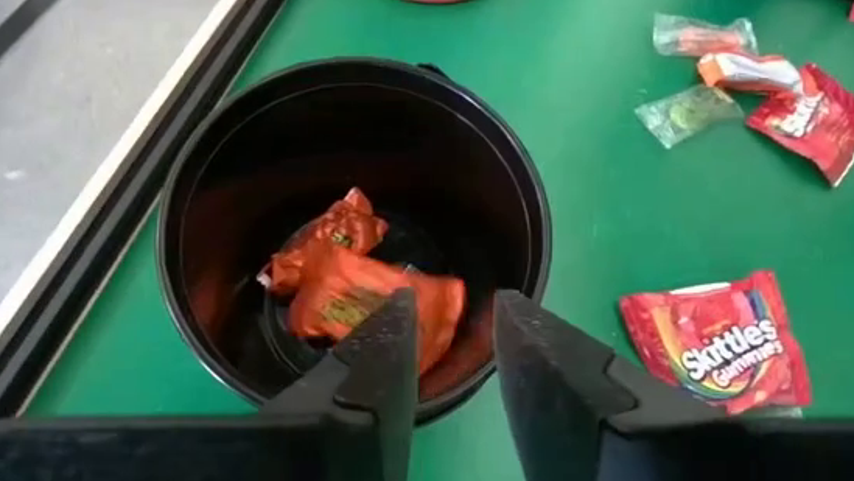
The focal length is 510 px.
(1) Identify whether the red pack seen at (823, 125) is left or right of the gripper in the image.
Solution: Right.
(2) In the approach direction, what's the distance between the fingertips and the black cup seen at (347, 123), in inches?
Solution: 6.0 inches.
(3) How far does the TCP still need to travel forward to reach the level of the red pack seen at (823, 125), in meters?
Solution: 0.270 meters.
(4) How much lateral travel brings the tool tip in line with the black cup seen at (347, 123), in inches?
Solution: Left: 1.7 inches.
